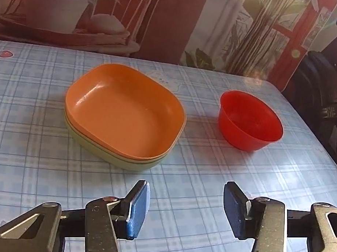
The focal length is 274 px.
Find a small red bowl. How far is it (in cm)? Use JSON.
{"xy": [250, 121], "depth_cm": 46.2}
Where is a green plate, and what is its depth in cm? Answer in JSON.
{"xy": [103, 155], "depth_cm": 29.5}
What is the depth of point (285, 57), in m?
0.755
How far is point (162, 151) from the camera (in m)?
0.327
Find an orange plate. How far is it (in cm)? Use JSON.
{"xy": [124, 111], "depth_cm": 36.5}
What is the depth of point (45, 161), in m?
0.281
